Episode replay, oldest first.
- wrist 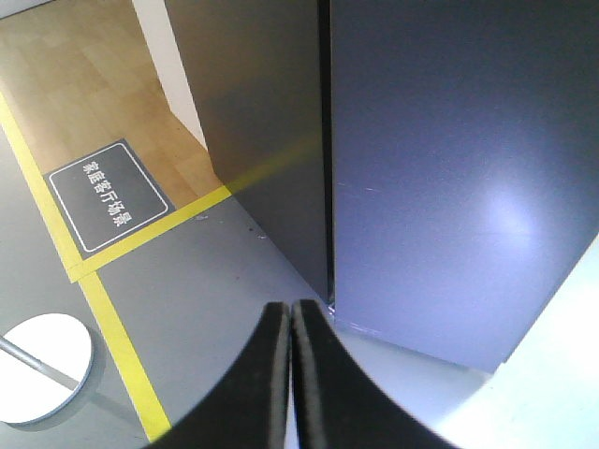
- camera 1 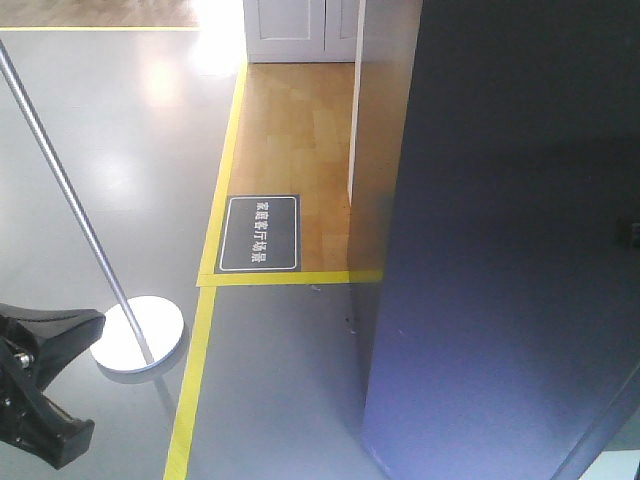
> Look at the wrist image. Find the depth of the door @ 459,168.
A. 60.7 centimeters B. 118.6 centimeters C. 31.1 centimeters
A. 60.7 centimeters
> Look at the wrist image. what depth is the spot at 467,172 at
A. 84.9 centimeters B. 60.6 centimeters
B. 60.6 centimeters
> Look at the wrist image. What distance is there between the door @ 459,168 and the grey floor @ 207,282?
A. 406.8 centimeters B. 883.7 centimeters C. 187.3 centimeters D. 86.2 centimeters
D. 86.2 centimeters
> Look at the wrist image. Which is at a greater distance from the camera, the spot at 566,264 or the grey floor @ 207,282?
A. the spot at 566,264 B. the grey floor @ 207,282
B. the grey floor @ 207,282
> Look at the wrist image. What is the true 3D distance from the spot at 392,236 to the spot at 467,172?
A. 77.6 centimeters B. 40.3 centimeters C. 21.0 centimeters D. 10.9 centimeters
C. 21.0 centimeters
